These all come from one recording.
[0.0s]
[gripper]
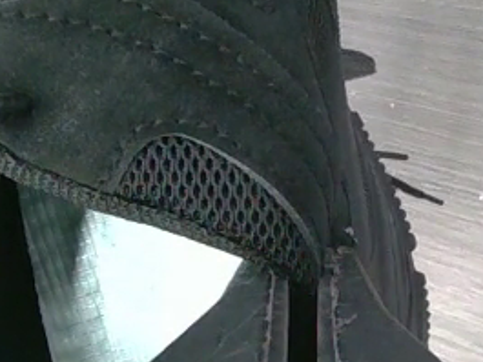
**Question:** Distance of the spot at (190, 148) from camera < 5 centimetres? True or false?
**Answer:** False

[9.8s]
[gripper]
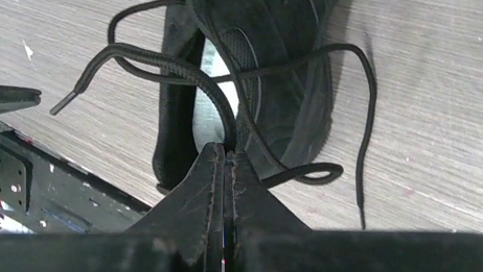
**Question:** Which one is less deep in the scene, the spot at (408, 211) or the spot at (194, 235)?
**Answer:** The spot at (194, 235)

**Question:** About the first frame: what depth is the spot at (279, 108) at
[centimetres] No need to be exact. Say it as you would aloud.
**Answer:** Twelve centimetres

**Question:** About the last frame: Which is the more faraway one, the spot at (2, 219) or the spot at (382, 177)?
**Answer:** The spot at (2, 219)

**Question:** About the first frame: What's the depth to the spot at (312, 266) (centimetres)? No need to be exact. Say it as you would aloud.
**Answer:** Eleven centimetres

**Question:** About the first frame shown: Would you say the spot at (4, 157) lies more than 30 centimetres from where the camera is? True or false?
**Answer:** False

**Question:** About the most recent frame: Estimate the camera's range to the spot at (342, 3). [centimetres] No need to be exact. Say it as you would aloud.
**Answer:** Twenty-eight centimetres

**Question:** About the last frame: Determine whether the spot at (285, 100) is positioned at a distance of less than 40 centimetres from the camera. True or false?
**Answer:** True

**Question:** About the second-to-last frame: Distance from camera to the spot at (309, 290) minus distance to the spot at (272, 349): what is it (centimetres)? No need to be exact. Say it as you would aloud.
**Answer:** Two centimetres

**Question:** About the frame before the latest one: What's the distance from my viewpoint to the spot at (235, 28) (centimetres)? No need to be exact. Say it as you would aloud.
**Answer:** Twelve centimetres

